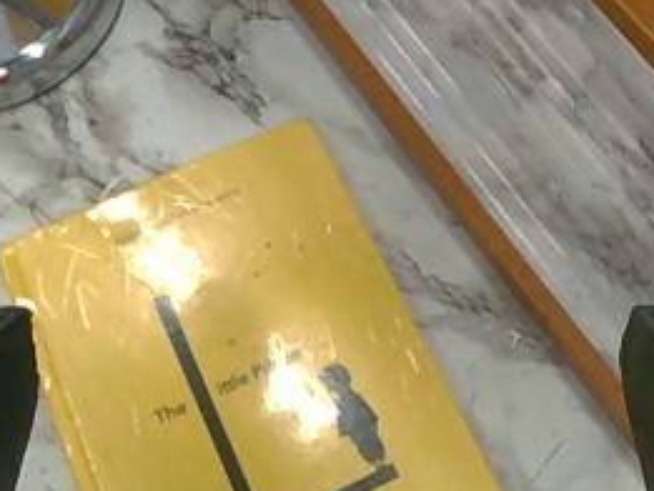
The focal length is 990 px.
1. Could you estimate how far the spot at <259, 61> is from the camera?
0.470 m
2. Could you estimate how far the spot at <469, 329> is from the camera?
0.419 m
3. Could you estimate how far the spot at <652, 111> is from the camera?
0.450 m
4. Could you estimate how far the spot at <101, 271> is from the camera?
0.422 m
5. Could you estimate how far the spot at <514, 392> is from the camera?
0.410 m
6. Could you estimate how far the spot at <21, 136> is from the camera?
0.462 m
